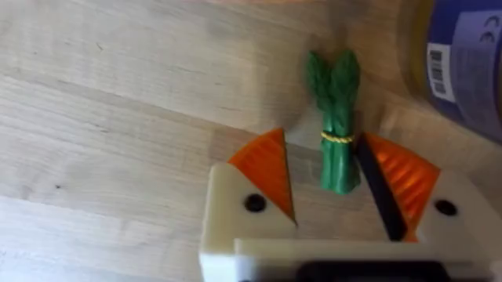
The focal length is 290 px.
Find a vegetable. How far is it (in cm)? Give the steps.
Position in the image: (336, 125)
Endpoints: (332, 64), (338, 193)
Size in pixels = sqrt((338 - 332)**2 + (193 - 64)**2) = 129 px
Physical size ~ 9.3 cm
Distance from the camera = focal length * physical size / size in pixels = 290 * 9.3 / 129 = 20.9 cm
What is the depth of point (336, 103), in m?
0.188
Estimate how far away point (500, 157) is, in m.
0.234
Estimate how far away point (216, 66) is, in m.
0.188
